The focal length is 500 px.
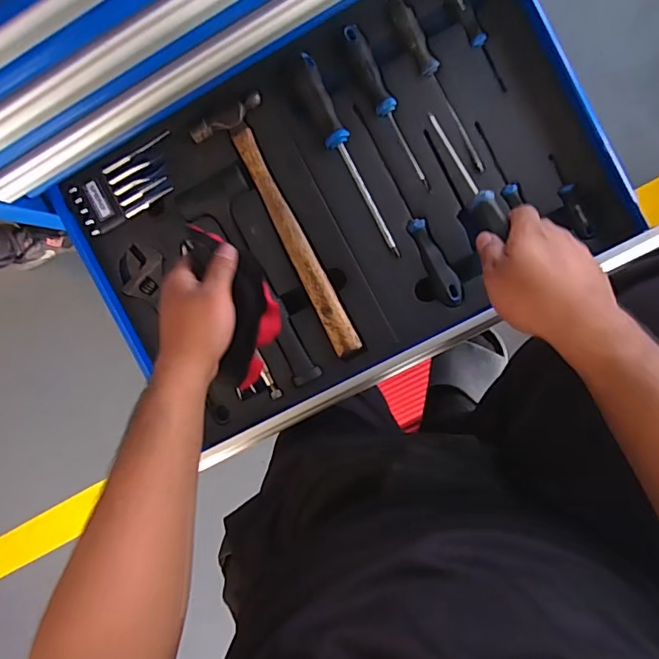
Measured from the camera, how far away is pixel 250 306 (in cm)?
44.9

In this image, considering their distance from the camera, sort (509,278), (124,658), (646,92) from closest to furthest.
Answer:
(124,658) < (509,278) < (646,92)

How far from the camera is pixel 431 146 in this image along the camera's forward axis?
570mm

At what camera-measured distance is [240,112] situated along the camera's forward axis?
595 millimetres

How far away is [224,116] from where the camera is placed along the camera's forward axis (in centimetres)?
59.6

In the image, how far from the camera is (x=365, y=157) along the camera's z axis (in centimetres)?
58.3

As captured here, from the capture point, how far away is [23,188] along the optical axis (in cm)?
54.7

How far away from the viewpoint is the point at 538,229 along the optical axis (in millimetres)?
384

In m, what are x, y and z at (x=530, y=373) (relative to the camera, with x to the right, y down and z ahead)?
(0.193, 0.042, 0.478)

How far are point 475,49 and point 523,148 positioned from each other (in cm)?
12.4

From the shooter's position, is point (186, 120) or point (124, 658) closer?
point (124, 658)

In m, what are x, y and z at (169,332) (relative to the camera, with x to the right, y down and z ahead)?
(-0.137, 0.002, 0.425)

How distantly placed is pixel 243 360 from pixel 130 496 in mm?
153

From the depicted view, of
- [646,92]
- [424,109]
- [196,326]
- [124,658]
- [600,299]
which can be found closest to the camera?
[124,658]

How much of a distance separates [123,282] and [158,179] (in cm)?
13.8

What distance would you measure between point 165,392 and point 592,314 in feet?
1.053

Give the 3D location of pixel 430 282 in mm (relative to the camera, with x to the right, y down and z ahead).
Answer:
(119, -55, 584)

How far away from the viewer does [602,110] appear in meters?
1.250

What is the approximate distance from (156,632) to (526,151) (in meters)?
0.577

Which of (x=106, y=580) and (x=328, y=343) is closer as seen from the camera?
(x=106, y=580)

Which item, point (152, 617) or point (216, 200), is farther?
point (216, 200)

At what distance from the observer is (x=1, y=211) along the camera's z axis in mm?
547

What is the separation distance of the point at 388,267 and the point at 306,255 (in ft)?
0.324
